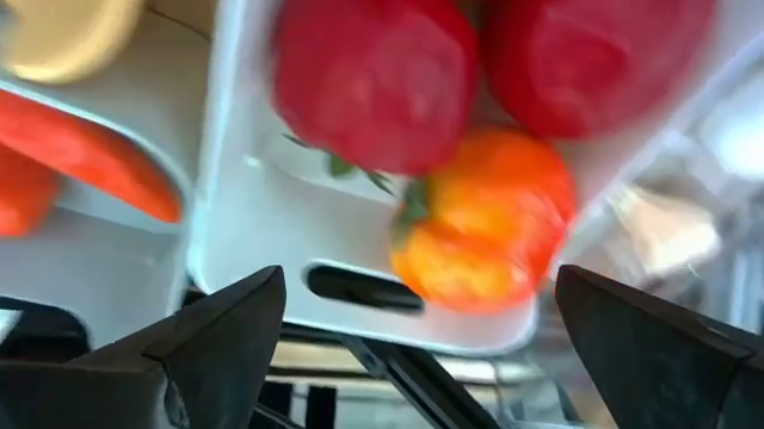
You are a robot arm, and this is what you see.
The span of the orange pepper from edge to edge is 5.5 centimetres.
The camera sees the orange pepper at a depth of 14.0 centimetres.
